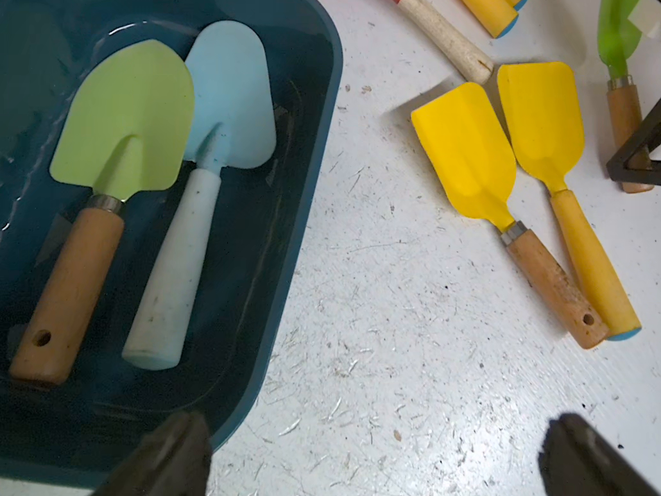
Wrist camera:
<question>If the white handle were nudged toward the picture's centre line, which way would it travel, right or left?</question>
<answer>right</answer>
<question>To remove the white handle from the shot by discarding one half, right or left, which half goes?</question>
<answer>left</answer>
